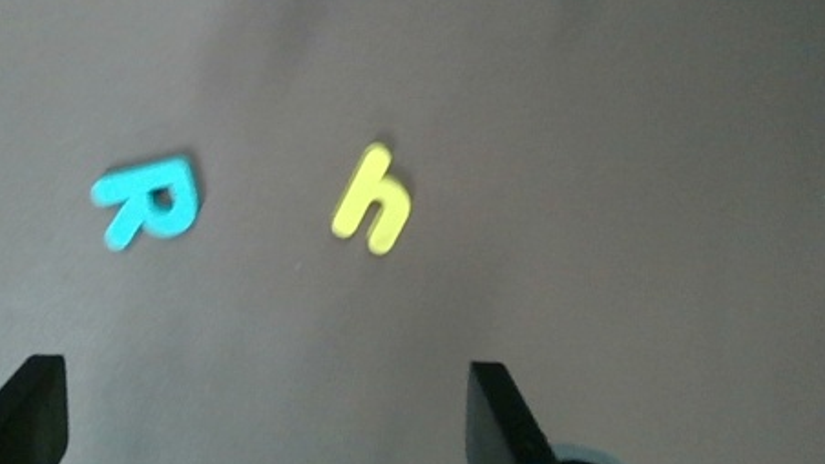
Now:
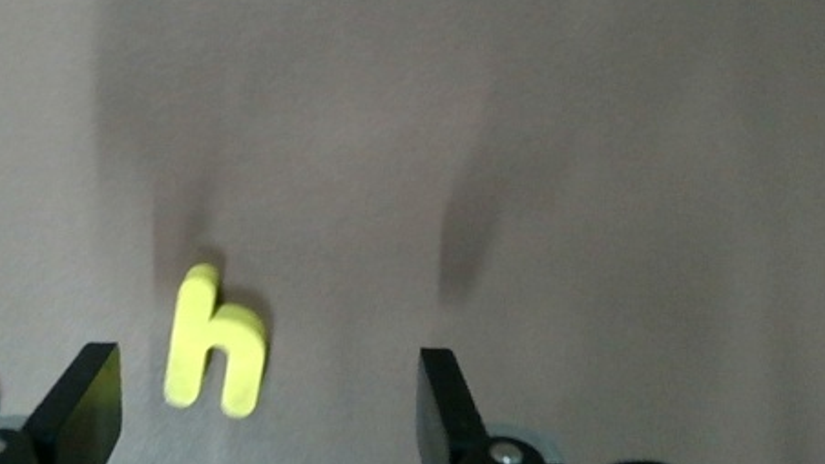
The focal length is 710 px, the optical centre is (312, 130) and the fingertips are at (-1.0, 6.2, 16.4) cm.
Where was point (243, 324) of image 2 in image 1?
[400, 190]
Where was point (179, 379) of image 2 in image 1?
[346, 216]
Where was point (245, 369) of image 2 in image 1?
[392, 221]
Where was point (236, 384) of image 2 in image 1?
[383, 230]
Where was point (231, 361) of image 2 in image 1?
[385, 213]
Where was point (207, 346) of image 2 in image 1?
[372, 197]
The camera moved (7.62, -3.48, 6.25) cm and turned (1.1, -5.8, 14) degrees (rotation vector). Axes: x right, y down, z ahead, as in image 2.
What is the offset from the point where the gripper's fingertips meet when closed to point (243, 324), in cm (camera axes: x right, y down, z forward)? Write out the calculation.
Same point in image 1: (400, 190)
Lens distortion: small
Without the rotation = (400, 190) rotated by (-1.1, 5.8, -14) degrees = (488, 172)
Shift in x = 488 - 243 = 245 px
Pixels from centre = 488 - 312 = 176 px
Depth = (focal length * move right - pixels from centre * move ahead) / shift = (710 * 7.62 - 176 * 6.25) / 245 = (5410.2 - 1100) / 245 = 4310.2 / 245 = 17.6 cm
Right of the camera = (x - centre x) * depth / focal length = (243 - 312) * 17.6 / 710 = -1.7 cm
Down from the camera = (y - centre y) * depth / focal length = (324 - 130) * 17.6 / 710 = 4.8 cm
From the fingertips = (right, down, depth) - fingertips = (-1.7, 4.8, 17.6) - (-1.0, 6.2, 16.4) = (-0.7, -1.4, 1.2) cm
Between the fingers? maybe
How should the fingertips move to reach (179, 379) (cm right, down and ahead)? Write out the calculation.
Same point in image 1: (346, 216)
Lens distortion: small
Without the rotation = (346, 216) rotated by (-1.1, 5.8, -14) degrees = (440, 211)
Shift in x = 440 - 179 = 261 px
Pixels from centre = 440 - 312 = 128 px
Depth = (focal length * move right - pixels from centre * move ahead) / shift = (710 * 7.62 - 128 * 6.25) / 261 = (5410.2 - 800) / 261 = 4610.2 / 261 = 17.7 cm
Right of the camera = (x - centre x) * depth / focal length = (179 - 312) * 17.7 / 710 = -3.3 cm
Down from the camera = (y - centre y) * depth / focal length = (379 - 130) * 17.7 / 710 = 6.2 cm
From the fingertips = (right, down, depth) - fingertips = (-3.3, 6.2, 17.7) - (-1.0, 6.2, 16.4) = (-2.3, 0.0, 1.3) cm
Between the fingers? maybe
